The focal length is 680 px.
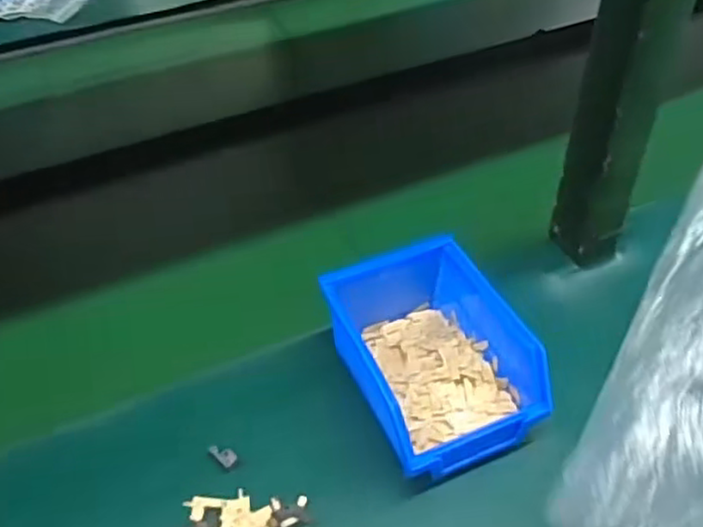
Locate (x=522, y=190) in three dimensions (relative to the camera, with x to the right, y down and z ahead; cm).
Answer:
(17.2, -7.3, 68.7)

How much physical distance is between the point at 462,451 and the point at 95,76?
0.863 metres

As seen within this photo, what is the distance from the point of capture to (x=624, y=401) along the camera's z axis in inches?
16.64

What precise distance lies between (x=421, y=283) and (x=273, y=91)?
2.259 feet

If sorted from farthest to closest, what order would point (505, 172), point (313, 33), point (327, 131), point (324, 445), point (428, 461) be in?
point (313, 33)
point (327, 131)
point (505, 172)
point (324, 445)
point (428, 461)

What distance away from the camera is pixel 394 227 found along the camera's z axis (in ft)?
2.277

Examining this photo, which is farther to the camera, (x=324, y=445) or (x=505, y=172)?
(x=505, y=172)

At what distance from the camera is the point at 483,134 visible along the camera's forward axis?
0.992 metres

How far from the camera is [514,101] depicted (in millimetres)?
979

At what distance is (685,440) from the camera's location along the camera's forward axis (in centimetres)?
37.1

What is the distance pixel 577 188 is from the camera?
0.535 meters

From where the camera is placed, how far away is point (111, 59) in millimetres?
1041

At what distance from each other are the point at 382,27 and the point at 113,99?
0.444m

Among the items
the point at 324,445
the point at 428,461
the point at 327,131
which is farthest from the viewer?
the point at 327,131

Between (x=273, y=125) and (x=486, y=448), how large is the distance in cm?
60.0

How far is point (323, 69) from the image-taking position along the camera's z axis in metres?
1.127

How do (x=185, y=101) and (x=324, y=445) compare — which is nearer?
(x=324, y=445)

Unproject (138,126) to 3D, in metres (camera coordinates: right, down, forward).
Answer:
(-0.342, -0.220, 1.099)

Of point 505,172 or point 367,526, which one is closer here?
point 367,526

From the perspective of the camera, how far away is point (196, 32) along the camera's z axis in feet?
3.467

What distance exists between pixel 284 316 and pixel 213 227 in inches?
9.94

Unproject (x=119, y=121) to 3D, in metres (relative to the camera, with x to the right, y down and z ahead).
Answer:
(-0.368, -0.225, 1.082)

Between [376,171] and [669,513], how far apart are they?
2.152ft
